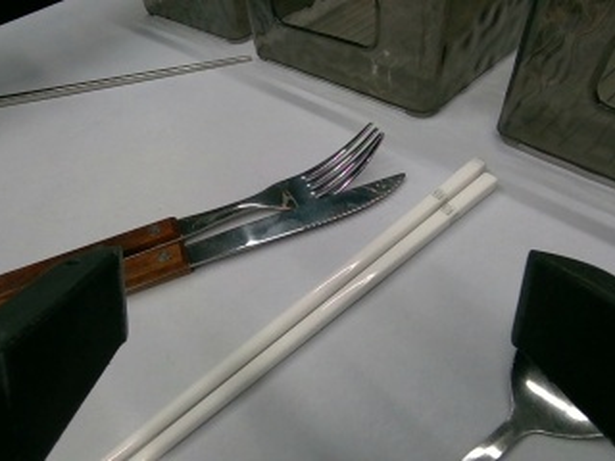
Checking the metal spoon near (531, 408) against the wood-handled fork near (293, 193), the one with less depth is the metal spoon.
The range offset of the white table near (45, 162) beyond the point at (439, 208) is 6.6 cm.
Between the point at (327, 129) and the point at (562, 112), the more distant from the lens is the point at (327, 129).
From where the picture was taken, the point at (614, 37) is about 15.4 cm away.
From the viewpoint of this photo, the point at (529, 317) is 8.8 cm away.
Looking through the camera, the point at (275, 60) is about 29.2 cm away.
The z-distance from the camera to the point at (598, 158) is 18.3 cm.
